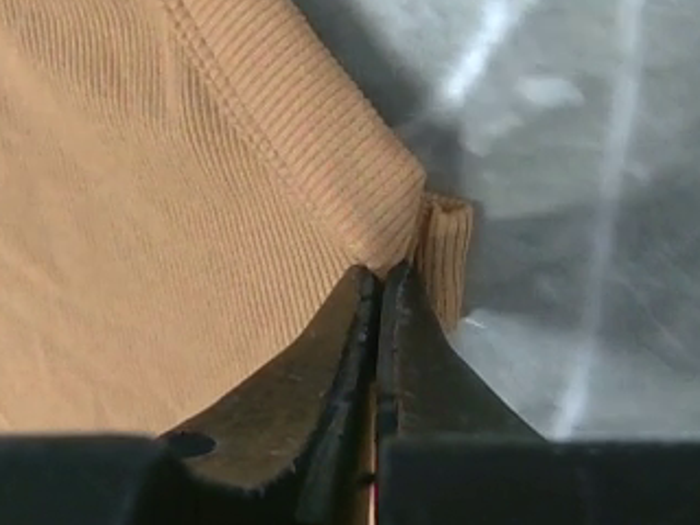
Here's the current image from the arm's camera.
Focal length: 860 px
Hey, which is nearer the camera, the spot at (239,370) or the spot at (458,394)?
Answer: Looks like the spot at (458,394).
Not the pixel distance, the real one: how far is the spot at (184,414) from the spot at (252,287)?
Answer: Estimated: 1.7 inches.
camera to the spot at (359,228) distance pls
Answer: About 5.7 inches.
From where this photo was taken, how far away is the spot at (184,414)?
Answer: It's roughly 7.9 inches from the lens.
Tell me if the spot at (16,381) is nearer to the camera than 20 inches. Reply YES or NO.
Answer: YES
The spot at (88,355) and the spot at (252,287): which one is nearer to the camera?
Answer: That would be the spot at (252,287).
